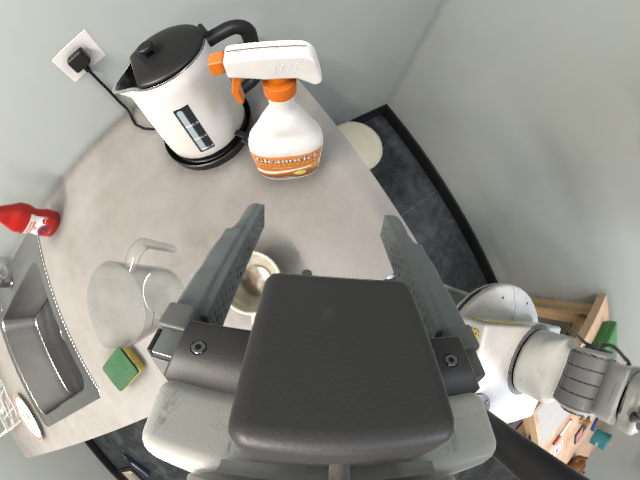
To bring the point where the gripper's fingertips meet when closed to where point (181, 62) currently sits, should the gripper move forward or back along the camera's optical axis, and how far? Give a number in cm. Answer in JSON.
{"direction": "forward", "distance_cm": 3.4}

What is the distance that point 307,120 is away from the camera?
0.277 metres

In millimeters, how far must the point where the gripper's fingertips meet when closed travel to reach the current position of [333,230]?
252

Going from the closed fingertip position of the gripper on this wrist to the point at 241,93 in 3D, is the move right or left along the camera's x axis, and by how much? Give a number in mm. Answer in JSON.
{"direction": "left", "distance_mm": 80}

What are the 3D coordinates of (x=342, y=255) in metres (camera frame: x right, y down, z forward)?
(0.038, 0.026, 0.417)

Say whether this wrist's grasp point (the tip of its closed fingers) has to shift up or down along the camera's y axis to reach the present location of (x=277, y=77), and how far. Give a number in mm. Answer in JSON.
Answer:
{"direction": "up", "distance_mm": 128}

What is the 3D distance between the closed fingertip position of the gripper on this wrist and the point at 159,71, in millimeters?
260

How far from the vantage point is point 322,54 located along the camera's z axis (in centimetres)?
64.9

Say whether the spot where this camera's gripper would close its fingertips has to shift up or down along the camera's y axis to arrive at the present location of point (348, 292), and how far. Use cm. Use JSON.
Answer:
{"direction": "down", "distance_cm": 2.4}

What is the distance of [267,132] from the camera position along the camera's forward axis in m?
0.272

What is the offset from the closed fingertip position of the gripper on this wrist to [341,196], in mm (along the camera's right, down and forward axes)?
(35, -62, 257)

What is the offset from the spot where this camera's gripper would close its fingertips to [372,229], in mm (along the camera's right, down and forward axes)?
(88, -5, 257)

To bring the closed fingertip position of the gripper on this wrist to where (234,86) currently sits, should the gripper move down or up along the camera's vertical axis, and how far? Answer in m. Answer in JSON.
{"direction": "up", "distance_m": 0.128}

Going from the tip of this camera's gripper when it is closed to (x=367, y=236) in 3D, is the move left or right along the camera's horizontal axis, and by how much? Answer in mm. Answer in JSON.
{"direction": "right", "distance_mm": 79}

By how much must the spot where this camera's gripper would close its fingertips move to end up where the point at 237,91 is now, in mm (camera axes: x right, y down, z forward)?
(-81, -128, 31)

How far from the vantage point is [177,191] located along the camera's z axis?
0.404 meters

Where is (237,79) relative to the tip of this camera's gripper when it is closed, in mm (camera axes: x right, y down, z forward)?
(-76, -129, 14)

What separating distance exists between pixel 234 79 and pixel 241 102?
0.037 metres
